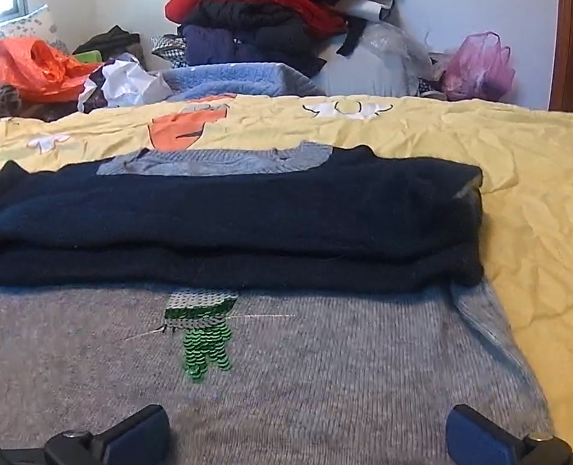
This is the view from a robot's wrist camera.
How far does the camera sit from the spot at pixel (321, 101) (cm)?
55.0cm
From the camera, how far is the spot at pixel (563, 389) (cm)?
13.8cm
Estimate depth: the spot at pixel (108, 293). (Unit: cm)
21.4cm
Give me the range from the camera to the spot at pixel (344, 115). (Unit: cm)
48.3cm
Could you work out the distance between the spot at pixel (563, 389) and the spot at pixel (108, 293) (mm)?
212mm
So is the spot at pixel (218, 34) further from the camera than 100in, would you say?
No
